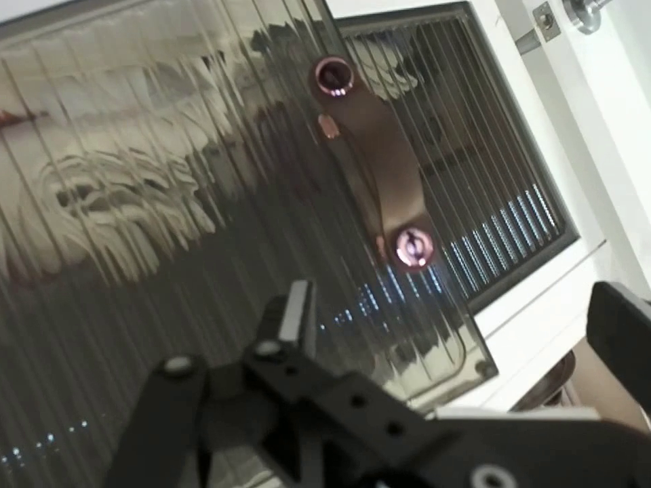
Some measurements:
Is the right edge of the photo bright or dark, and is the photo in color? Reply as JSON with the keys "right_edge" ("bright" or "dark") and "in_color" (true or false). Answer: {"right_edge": "bright", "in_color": true}
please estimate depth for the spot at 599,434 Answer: roughly 89 mm
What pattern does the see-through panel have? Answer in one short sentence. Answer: It has a ribbed pattern of many parallel lines.
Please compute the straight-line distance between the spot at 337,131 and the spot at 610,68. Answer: roughly 746 mm
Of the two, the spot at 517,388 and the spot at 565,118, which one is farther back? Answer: the spot at 565,118
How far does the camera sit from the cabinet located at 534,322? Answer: roughly 343 mm
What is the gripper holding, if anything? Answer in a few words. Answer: Nothing, as far as can be seen.
